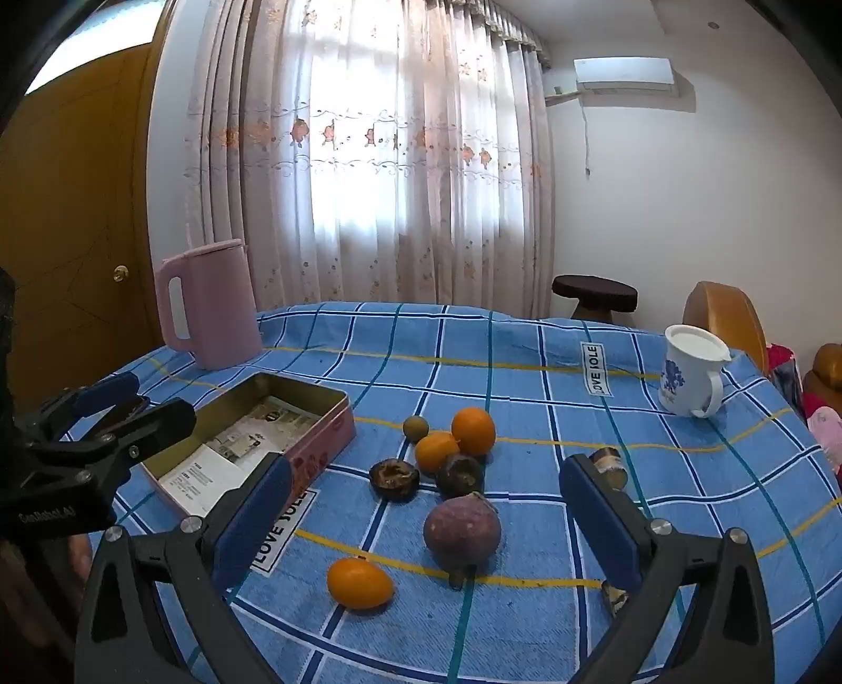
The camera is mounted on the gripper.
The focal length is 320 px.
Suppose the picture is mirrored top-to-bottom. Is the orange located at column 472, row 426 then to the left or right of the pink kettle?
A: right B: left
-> A
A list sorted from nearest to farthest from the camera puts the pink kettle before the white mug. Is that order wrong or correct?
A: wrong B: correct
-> A
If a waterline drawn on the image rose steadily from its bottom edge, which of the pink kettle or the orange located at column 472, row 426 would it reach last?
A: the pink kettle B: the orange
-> A
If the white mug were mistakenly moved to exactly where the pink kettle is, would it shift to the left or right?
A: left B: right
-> A
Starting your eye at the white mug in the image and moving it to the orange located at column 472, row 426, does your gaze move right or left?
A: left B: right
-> A
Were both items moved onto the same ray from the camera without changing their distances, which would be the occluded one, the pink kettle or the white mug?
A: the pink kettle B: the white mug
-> A
